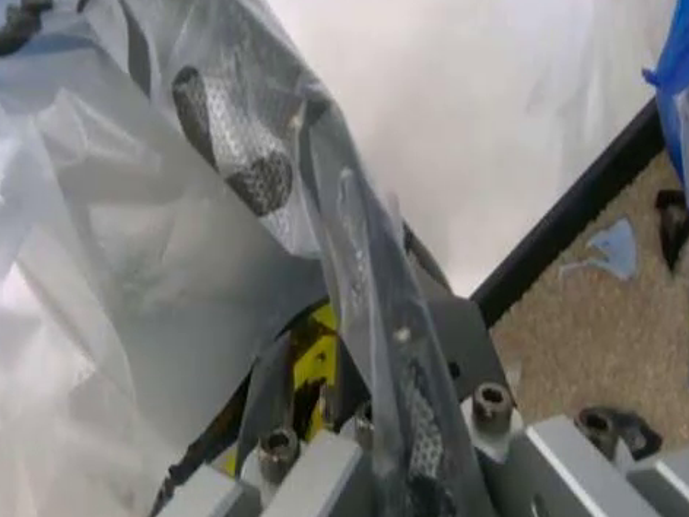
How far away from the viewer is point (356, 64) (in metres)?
0.371

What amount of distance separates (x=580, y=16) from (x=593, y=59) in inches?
1.44

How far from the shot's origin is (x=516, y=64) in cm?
40.4

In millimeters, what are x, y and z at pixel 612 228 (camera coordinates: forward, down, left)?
(491, -23, -278)

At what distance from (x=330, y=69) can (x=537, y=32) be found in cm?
17.6

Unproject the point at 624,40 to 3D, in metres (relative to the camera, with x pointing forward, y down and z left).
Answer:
(0.418, -0.143, -0.245)

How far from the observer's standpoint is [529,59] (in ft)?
1.329

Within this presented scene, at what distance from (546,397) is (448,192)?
0.187 meters

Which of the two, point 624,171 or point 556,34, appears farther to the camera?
point 624,171

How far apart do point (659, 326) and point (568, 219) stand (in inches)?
4.58

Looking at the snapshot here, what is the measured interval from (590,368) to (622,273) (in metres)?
0.080

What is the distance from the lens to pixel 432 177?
435mm

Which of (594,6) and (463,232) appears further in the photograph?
(463,232)

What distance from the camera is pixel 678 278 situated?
437mm

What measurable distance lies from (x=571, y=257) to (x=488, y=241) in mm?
100

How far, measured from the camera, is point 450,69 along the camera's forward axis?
1.285 feet

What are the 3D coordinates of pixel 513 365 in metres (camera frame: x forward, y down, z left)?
(0.505, 0.086, -0.181)

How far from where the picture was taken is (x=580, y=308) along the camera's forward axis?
48.5 centimetres

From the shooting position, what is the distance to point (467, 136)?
0.425m

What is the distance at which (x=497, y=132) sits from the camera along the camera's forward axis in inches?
16.94
